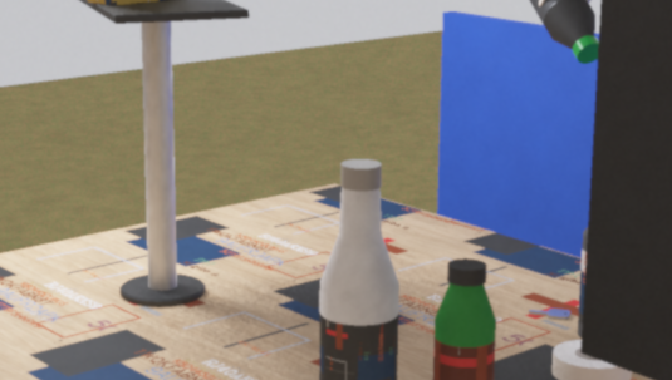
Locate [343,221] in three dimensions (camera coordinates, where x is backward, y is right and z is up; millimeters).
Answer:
(-1060, 6, -23)

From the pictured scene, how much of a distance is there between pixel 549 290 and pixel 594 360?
0.246 metres

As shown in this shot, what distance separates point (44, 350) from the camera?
1317 mm

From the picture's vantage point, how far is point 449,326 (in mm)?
1094

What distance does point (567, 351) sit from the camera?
4.176 ft

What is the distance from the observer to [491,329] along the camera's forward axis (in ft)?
3.607

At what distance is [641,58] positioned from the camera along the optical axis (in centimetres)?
99.7

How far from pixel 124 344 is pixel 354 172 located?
1.283 feet

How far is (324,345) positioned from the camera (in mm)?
1078

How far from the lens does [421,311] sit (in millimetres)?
1428

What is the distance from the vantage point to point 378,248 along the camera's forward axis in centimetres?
106.1

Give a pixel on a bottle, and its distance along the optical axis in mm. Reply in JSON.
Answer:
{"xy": [559, 3], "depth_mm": 1579}

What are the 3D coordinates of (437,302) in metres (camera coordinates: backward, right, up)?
(-1.454, 0.104, -0.115)
